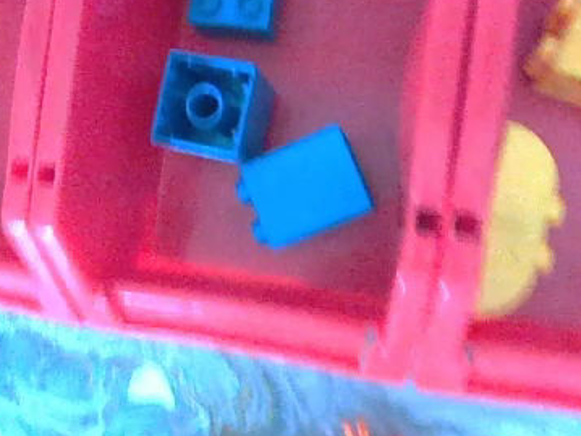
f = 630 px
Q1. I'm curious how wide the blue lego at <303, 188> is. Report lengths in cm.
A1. 3.8 centimetres

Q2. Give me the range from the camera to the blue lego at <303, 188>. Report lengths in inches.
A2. 8.6 inches

